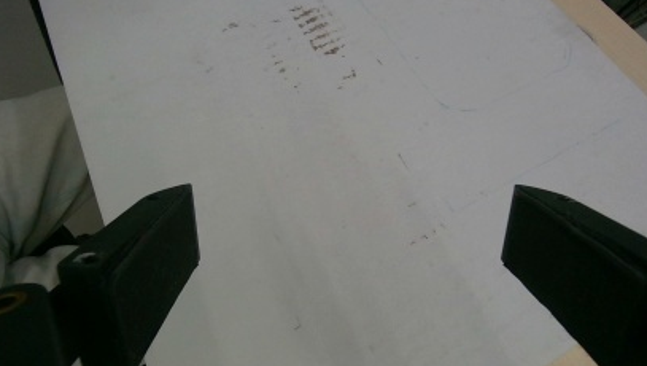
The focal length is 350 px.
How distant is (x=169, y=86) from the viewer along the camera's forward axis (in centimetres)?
31.0

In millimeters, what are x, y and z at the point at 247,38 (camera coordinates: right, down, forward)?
(-75, -142, 337)

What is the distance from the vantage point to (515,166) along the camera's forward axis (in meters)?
0.306

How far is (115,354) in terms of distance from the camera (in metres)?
0.062

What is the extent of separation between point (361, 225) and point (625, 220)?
225 millimetres

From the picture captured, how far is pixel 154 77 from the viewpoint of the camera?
313mm

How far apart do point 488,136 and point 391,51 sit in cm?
12.4

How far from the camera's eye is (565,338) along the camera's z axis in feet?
0.838

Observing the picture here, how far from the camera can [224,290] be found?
24.9 centimetres

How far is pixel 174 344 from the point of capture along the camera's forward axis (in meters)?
0.234

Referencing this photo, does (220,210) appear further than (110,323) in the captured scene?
Yes

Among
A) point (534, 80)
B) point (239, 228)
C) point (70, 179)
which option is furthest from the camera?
point (70, 179)

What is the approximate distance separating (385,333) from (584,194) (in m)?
0.212

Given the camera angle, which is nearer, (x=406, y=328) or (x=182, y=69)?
(x=406, y=328)

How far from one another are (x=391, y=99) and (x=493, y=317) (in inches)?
7.81

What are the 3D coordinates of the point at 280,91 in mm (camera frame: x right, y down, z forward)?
(-40, -84, 316)

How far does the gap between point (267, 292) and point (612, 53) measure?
1.488ft

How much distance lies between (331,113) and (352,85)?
1.51 inches

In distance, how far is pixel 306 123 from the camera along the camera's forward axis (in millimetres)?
306

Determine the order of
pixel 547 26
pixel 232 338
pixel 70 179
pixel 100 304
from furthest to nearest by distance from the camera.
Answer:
1. pixel 70 179
2. pixel 547 26
3. pixel 232 338
4. pixel 100 304

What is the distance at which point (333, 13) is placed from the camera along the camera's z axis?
1.173 feet

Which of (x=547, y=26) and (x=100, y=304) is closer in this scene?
(x=100, y=304)

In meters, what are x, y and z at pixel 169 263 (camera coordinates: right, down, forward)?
(-0.036, 0.018, 0.079)
